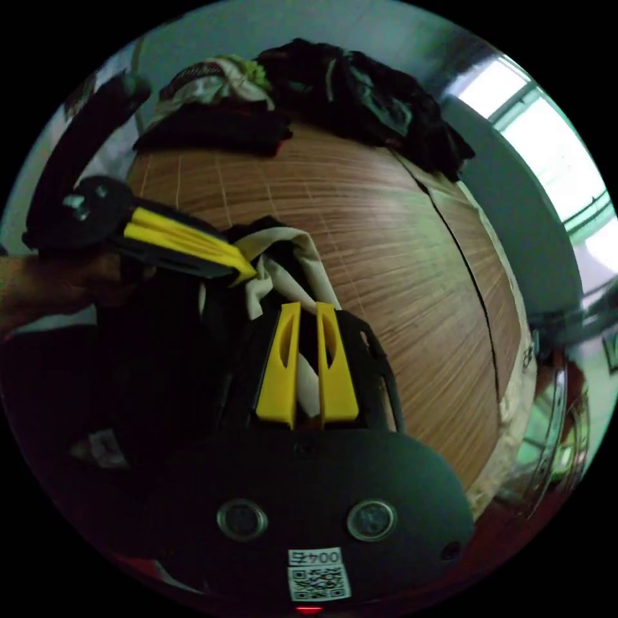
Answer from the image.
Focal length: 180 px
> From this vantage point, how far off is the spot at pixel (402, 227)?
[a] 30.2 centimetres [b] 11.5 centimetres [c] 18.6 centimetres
[a]
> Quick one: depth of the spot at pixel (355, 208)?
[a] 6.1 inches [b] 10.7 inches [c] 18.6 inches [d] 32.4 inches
[b]
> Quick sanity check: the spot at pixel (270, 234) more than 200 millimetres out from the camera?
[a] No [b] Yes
[a]
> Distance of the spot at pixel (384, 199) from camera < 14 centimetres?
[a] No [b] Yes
[a]
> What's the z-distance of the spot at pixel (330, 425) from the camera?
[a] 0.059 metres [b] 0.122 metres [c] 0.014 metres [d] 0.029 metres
[a]
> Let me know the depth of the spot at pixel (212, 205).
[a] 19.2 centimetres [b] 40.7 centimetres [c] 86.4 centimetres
[a]
